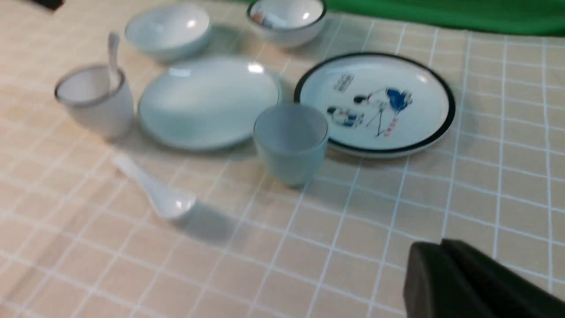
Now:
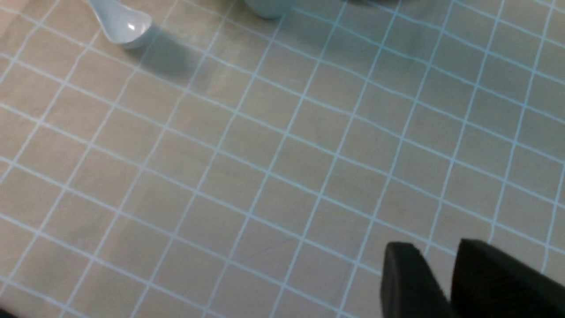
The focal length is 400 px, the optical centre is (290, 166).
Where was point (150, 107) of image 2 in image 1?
[191, 270]
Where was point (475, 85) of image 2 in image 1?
[495, 225]
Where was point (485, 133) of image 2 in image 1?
[519, 270]
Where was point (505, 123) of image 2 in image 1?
[536, 258]
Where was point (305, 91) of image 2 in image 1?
[334, 243]
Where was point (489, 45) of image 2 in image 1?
[500, 189]
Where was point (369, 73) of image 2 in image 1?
[392, 223]
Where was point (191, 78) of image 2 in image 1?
[229, 240]
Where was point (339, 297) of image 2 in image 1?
out of view
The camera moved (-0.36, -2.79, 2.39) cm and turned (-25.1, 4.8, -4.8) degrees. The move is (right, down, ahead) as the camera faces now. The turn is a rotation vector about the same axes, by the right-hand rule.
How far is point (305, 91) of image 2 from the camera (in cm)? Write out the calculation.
In image 1: (334, 243)
Lens distortion: small
Corrected for the turn = (334, 243) rotated by (25.1, -4.8, 4.8) degrees = (301, 67)
Disparity in y = 67 − 91 = -24 px
Pixels from centre = 67 − 166 = -99 px
Depth = (focal length × move down − pixels from centre × move ahead) ÷ disparity = (400 × (-2.79) − (-99) × 2.39) ÷ (-24) = (-1116 − (-236.61)) ÷ (-24) = -879.39 ÷ (-24) = 36.6 cm
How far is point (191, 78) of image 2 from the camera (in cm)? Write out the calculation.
In image 1: (229, 240)
Lens distortion: small
Corrected for the turn = (229, 240) rotated by (25.1, -4.8, 4.8) degrees = (194, 54)
Disparity in y = 54 − 78 = -24 px
Pixels from centre = 54 − 166 = -112 px
Depth = (focal length × move down − pixels from centre × move ahead) ÷ disparity = (400 × (-2.79) − (-112) × 2.39) ÷ (-24) = (-1116 − (-267.68)) ÷ (-24) = -848.32 ÷ (-24) = 35.3 cm
